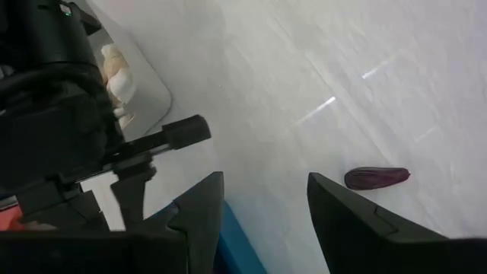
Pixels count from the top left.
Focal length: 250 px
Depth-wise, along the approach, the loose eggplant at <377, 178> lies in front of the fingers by 126mm.
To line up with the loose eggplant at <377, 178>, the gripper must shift right.
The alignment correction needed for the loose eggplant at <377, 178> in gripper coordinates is 125mm to the right and 71mm down.
